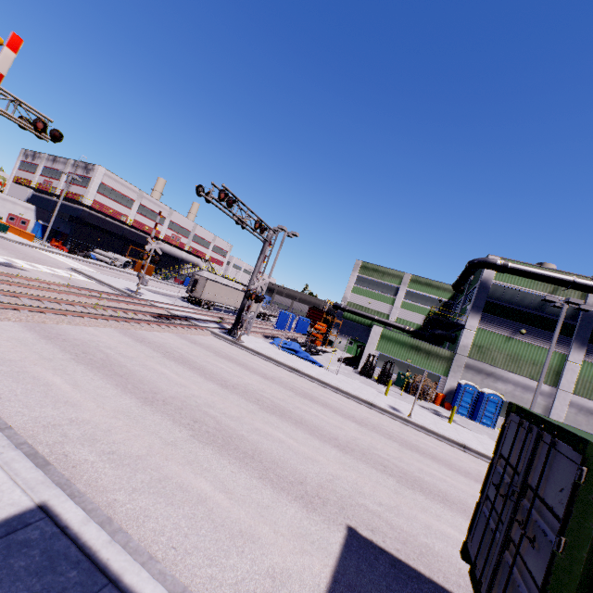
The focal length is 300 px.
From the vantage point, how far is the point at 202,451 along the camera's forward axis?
6.86 m

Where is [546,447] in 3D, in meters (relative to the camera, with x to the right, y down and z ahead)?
(2.79, 1.69, 3.31)

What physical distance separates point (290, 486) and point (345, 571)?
2.04 meters

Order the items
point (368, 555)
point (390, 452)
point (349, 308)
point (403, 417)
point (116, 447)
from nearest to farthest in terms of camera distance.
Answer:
1. point (368, 555)
2. point (116, 447)
3. point (390, 452)
4. point (403, 417)
5. point (349, 308)

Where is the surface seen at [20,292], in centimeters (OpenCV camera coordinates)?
(-1219, -18, 1312)

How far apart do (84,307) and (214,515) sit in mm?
14632

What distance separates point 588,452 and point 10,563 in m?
5.78

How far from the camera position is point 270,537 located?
5.09 m

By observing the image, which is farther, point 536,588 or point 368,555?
point 368,555

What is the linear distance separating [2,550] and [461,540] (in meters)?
8.72

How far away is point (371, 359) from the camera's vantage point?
100 feet

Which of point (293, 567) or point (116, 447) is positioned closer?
point (293, 567)

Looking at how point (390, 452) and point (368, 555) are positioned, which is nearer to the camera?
point (368, 555)

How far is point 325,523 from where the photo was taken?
19.5ft

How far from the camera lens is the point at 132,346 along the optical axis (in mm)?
12445

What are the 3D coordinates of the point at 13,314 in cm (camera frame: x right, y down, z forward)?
(-1040, 66, 1089)

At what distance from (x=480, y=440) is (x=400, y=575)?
16017 millimetres

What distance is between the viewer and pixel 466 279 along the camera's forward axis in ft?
108

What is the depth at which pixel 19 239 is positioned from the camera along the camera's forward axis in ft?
120

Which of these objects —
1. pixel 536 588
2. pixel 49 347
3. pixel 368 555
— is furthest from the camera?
pixel 49 347

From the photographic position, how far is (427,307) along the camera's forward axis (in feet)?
146

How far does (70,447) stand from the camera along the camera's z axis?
5.48 m

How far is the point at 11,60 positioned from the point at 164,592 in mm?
11526
